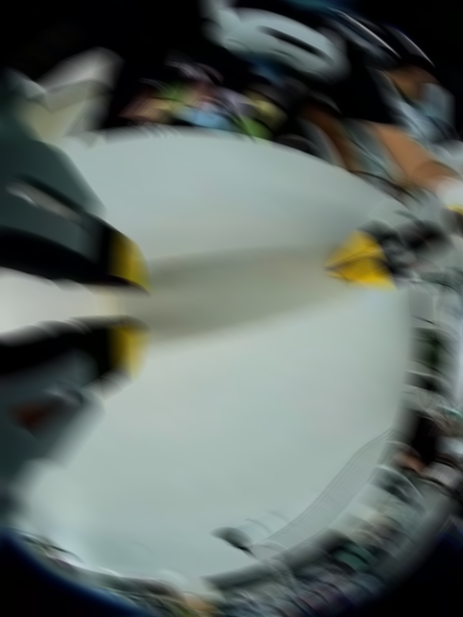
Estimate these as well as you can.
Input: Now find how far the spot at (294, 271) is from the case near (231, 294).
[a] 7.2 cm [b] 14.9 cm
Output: a
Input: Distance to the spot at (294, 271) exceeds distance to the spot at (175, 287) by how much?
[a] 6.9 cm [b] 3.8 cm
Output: b
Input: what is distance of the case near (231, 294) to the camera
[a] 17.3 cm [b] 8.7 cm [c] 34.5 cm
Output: a
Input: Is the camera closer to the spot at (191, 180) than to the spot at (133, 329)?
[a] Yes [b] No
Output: b
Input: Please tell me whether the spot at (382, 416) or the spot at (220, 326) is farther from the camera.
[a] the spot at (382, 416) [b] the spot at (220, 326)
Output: a
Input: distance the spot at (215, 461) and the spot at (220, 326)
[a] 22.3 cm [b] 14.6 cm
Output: b
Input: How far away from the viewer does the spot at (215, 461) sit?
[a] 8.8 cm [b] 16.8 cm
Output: b
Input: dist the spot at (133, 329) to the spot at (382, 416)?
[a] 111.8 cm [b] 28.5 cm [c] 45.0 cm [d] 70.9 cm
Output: c
